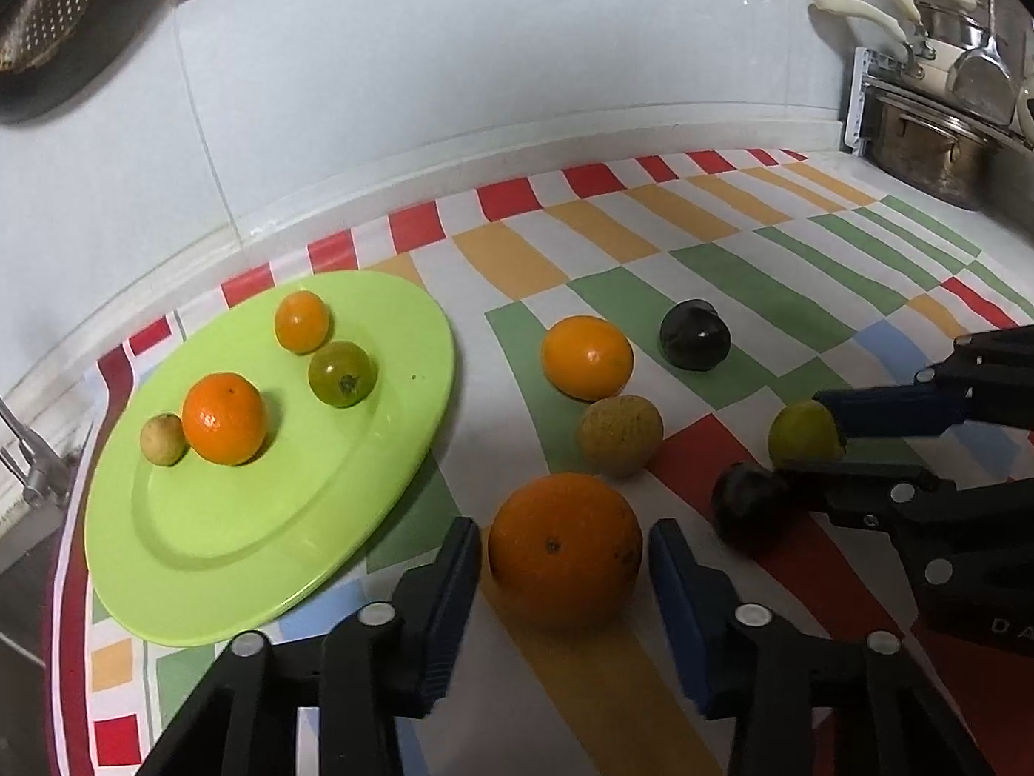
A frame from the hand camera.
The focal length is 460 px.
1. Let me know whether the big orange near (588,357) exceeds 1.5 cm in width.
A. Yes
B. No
A
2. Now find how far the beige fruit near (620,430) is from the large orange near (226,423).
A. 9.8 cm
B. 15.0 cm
B
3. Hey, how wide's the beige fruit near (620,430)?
2.8 cm.
